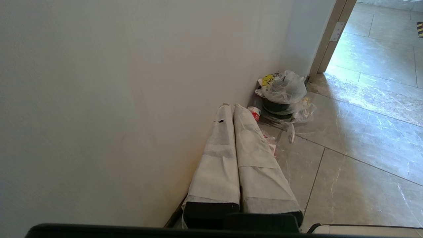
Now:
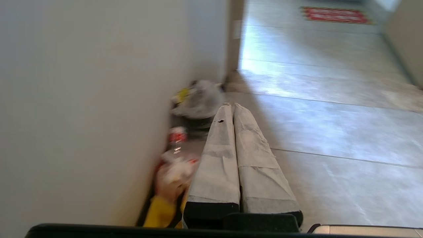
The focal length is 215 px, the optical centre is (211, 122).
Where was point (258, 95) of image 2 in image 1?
[339, 101]
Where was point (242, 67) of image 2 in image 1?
[328, 72]
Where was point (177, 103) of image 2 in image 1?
[261, 86]
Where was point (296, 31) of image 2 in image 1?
[403, 47]
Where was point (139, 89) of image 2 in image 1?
[240, 59]
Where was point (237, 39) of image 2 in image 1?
[334, 42]
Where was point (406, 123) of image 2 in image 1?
out of view
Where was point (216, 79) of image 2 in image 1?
[302, 75]
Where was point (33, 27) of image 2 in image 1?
out of view
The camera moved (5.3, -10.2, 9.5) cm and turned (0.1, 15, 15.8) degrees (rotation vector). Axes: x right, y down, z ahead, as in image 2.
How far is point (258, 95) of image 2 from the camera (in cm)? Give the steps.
Same point in image 1: (339, 101)
Lens distortion: small
Corrected for the turn = (339, 101) rotated by (-0.1, -15, -15.8) degrees = (263, 80)
Shift in y = 80 - 95 = -15 px
Pixels from centre = 80 - 122 = -42 px
Depth = (focal length * move down - pixels from centre * move ahead) / shift = (215 * (-10.2) - (-42) * 9.5) / (-15) = (-2193 - (-399)) / (-15) = -1794 / (-15) = 119.6 cm
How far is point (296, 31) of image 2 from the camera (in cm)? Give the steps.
Same point in image 1: (403, 47)
Lens distortion: small
Corrected for the turn = (403, 47) rotated by (-0.1, -15, -15.8) degrees = (298, 24)
Shift in y = 24 - 31 = -7 px, too small to triangulate
Depth: about 181.9 cm
